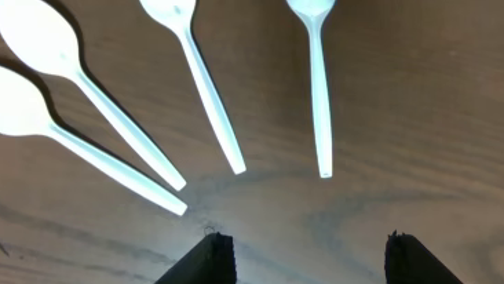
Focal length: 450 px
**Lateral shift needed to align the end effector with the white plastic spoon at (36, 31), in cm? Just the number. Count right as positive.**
-17.6

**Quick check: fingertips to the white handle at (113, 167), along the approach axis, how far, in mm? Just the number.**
172

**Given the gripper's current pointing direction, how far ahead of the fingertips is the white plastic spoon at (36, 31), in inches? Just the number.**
8.3

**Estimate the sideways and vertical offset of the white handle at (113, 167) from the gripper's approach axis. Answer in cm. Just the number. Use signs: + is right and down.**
(-12.5, 9.6)

